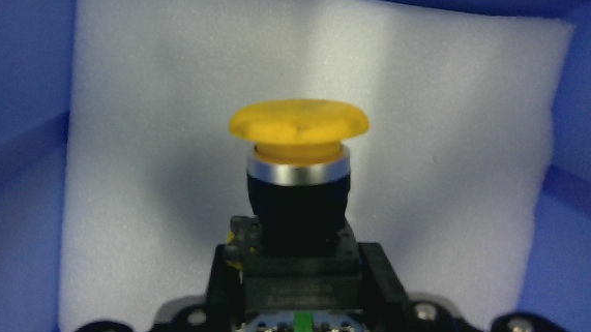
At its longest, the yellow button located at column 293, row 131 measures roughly 39 millimetres.
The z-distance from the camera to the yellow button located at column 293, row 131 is 133 millimetres.
